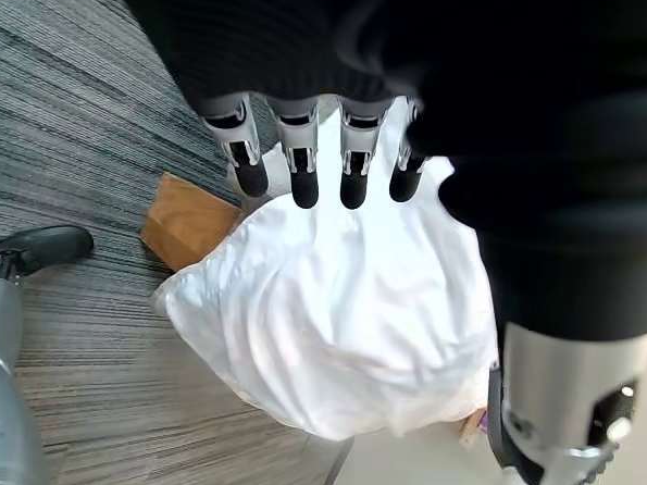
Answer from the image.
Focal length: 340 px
**Question:** What's the depth of pixel column 419, row 390 in this frame? No need to be exact.
**Answer:** ~0.29 m

**Question:** Compared with pixel column 372, row 232, is pixel column 585, row 286 farther from the camera? True or false?
**Answer:** false

**Question:** camera to pixel column 326, row 29 distance pls
No need to be exact.
**Answer:** ~0.06 m

**Question:** What's the additional depth of pixel column 234, row 346 compared with pixel column 581, row 382? No need to be exact.
**Answer:** ~0.22 m

**Question:** Need depth of pixel column 412, row 481 from the camera. No need to be exact.
**Answer:** ~1.35 m

**Question:** How long would a straight line from pixel column 581, row 382 to pixel column 326, row 29 be? No need to be exact.
**Answer:** ~0.10 m

